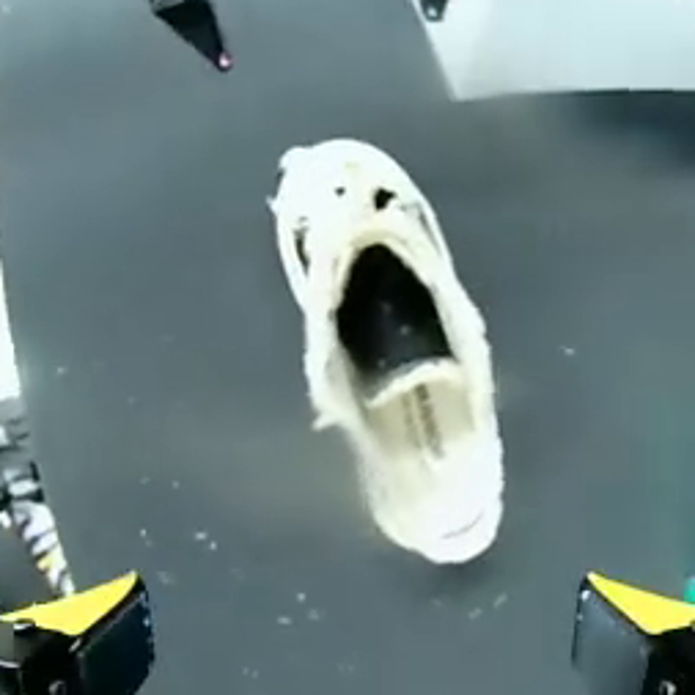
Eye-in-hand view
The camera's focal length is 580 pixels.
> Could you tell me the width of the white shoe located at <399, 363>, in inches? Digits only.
3.4
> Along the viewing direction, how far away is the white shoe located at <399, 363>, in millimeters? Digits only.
299
